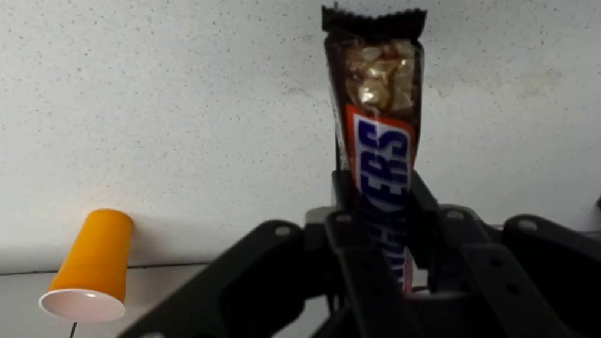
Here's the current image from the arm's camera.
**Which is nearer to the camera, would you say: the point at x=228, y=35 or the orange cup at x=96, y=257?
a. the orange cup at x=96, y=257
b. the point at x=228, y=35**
b

